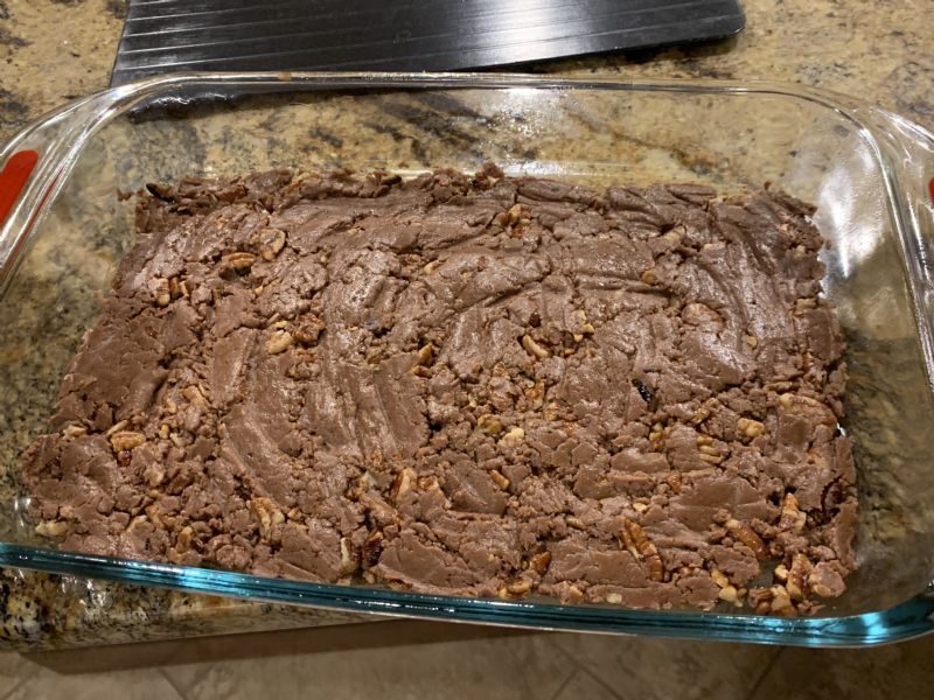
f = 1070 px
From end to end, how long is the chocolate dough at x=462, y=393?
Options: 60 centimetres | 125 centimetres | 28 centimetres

28 centimetres

